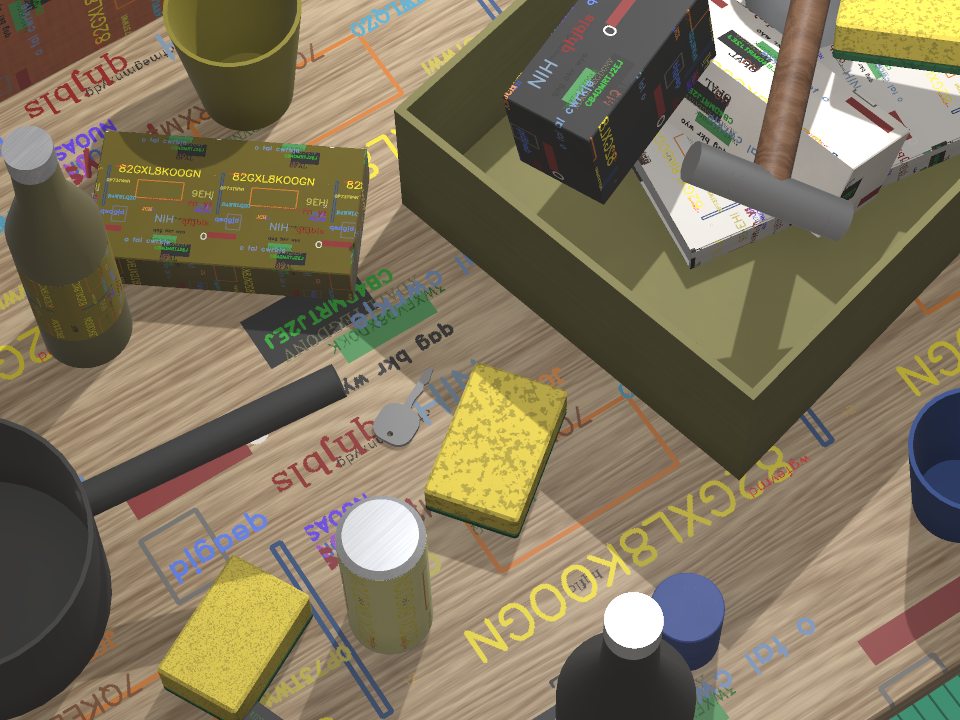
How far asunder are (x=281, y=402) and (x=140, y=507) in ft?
0.512

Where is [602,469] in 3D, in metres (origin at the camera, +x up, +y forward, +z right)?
(-0.070, 1.676, 0.079)

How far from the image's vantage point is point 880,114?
171.7 cm

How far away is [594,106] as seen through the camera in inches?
63.62

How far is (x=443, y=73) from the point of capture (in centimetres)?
166.9

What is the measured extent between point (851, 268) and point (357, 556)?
0.427 metres

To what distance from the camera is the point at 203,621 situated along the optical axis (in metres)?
1.597

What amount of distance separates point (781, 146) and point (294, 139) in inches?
13.87

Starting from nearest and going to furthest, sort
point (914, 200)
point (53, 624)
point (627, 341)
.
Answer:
point (53, 624), point (627, 341), point (914, 200)

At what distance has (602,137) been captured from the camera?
5.314 ft

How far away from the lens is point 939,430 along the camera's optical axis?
1.636 meters

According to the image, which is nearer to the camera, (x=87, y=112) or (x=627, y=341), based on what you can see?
(x=627, y=341)

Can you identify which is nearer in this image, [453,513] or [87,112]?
[453,513]

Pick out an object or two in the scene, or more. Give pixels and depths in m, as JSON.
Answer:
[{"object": "cylinder", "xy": [691, 616], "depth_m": 1.574}, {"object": "sponge", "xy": [496, 450], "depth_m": 1.650}]

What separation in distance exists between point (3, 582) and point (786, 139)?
565mm

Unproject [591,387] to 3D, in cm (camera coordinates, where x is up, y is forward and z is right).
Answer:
(-1.8, 170.2, 7.3)

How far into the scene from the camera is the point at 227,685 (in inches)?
62.16

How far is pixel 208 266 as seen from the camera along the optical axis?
1707 mm
